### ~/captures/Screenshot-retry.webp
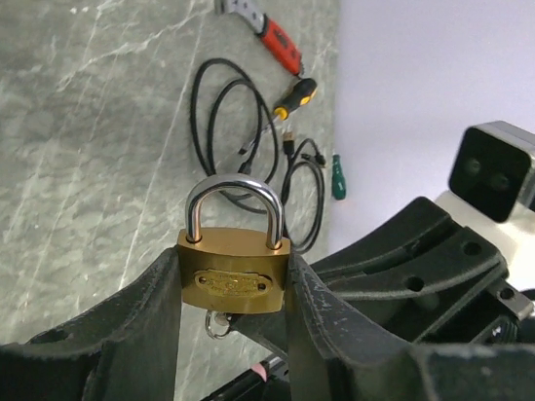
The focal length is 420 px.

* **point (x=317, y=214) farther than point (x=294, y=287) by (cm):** 60.0
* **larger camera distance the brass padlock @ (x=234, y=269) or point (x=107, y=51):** point (x=107, y=51)
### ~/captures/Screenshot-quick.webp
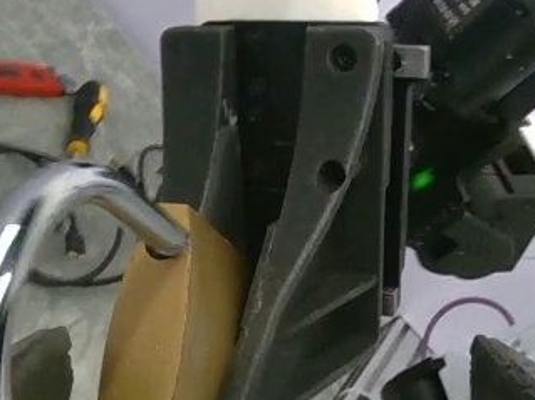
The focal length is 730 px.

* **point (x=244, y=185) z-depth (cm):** 23.3
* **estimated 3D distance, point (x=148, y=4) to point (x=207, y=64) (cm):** 75.8
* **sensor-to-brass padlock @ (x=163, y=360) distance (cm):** 14.8
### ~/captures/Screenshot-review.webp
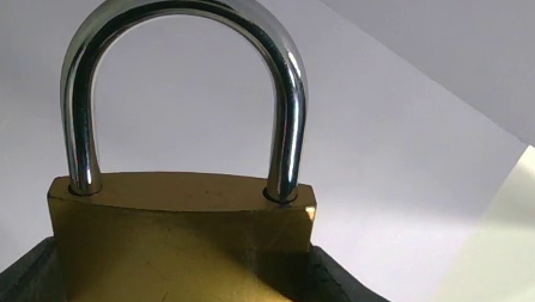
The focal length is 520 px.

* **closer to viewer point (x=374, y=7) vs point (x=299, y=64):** point (x=299, y=64)
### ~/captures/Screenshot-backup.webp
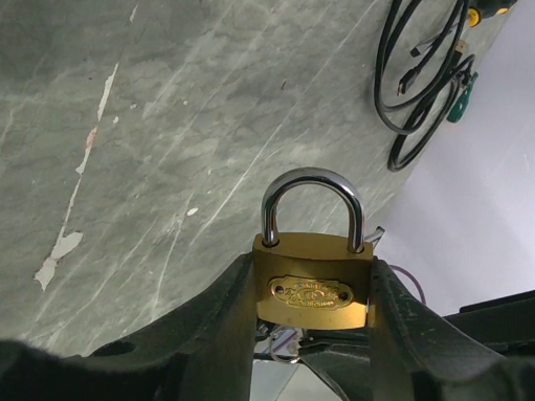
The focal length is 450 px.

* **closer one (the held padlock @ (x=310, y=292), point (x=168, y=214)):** held padlock @ (x=310, y=292)
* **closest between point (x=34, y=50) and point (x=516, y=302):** point (x=34, y=50)
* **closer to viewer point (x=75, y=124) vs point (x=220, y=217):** point (x=75, y=124)
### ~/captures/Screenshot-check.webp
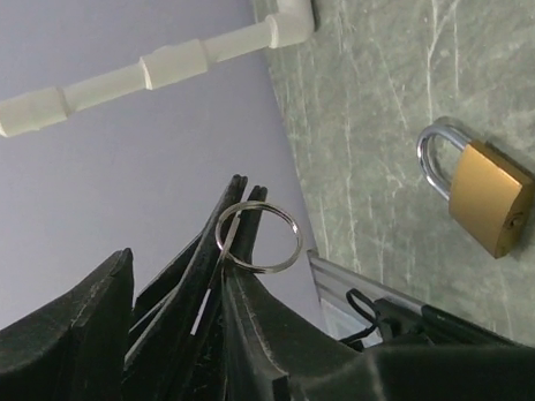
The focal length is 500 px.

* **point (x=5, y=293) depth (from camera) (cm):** 64.2
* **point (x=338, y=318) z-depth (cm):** 73.5
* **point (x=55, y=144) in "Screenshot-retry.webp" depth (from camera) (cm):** 29.4
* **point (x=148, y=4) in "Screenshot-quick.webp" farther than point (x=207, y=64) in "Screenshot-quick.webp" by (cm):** 71.9
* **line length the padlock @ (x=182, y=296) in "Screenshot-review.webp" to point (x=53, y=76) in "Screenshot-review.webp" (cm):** 71.1
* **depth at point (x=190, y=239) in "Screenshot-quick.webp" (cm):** 15.4
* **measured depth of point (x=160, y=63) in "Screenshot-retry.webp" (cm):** 37.9
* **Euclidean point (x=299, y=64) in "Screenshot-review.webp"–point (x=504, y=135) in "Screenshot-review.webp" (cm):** 93.0
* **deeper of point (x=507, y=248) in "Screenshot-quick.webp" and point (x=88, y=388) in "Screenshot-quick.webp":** point (x=88, y=388) in "Screenshot-quick.webp"
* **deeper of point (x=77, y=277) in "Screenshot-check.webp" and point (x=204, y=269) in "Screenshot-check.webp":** point (x=77, y=277) in "Screenshot-check.webp"
